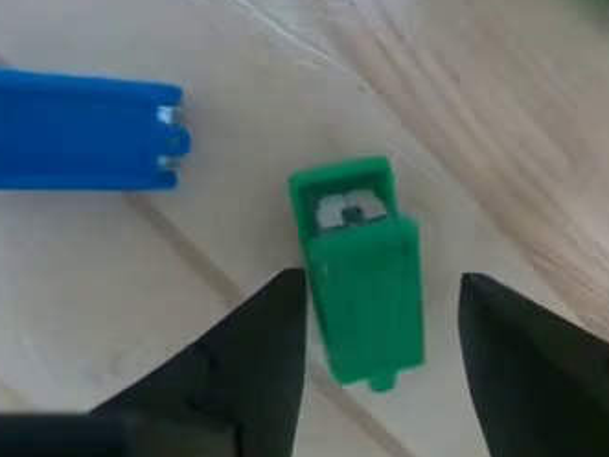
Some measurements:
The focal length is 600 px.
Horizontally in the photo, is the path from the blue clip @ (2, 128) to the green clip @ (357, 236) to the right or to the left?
right

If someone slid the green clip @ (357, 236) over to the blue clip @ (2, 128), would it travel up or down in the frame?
up

